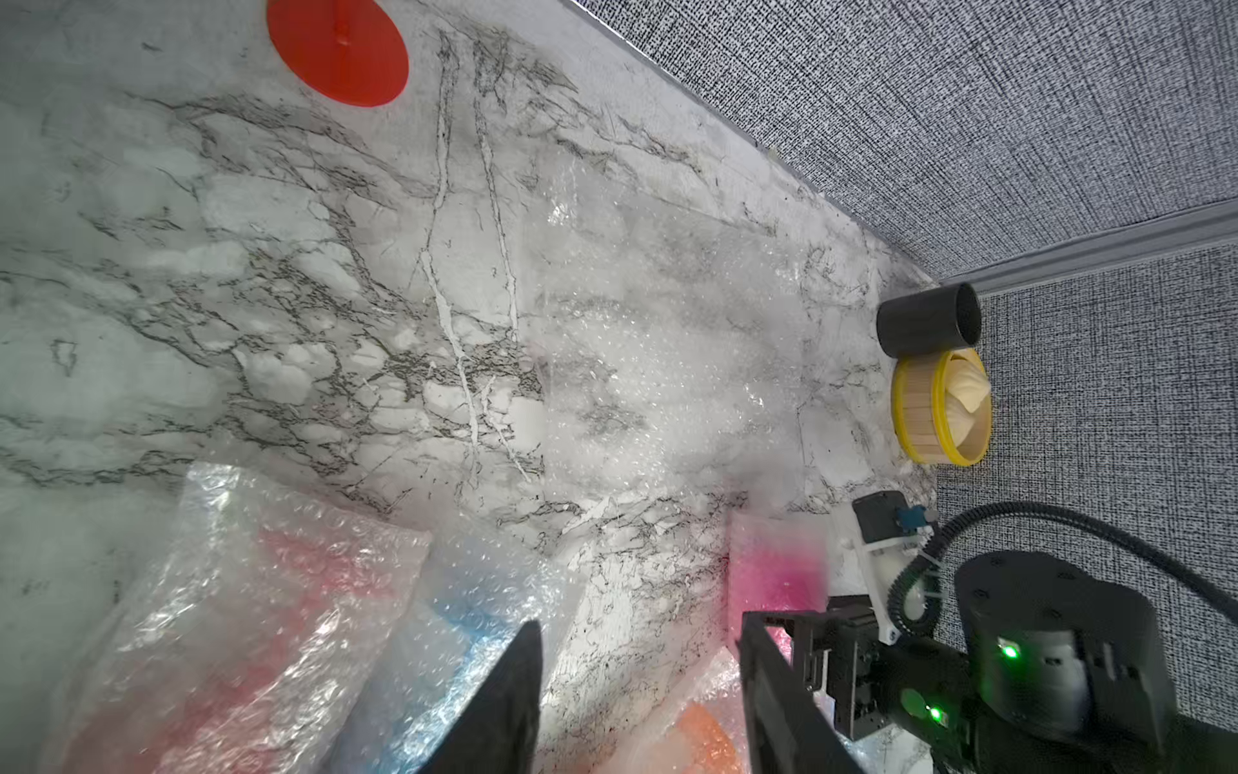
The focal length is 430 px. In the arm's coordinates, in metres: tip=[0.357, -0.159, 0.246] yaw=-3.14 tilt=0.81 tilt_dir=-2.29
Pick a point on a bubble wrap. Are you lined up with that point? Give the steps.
Bubble wrap: pixel (221, 673)
Going straight down, the gripper lands at: (433, 507)
Error right in the picture ≈ -0.091 m
Error up in the picture ≈ -0.048 m
Picture right, in the arm's axes = (cos(yaw), sin(yaw)) = (cos(-3.14), sin(-3.14)) = (-1.000, -0.002)
Picture up, in the arm's axes = (-sin(yaw), cos(yaw)) = (0.002, -1.000)
Move = error right * picture right + error up * picture up = -0.091 * (-1.000, -0.002) + (-0.048) * (0.002, -1.000) = (0.091, 0.048) m
Target = tip + move = (0.357, -0.159) + (0.091, 0.048) = (0.448, -0.111) m
Length of the move = sqrt(0.091^2 + 0.048^2) = 0.103 m
Lined up (within 0.02 m)? 0.103 >= 0.02, so no
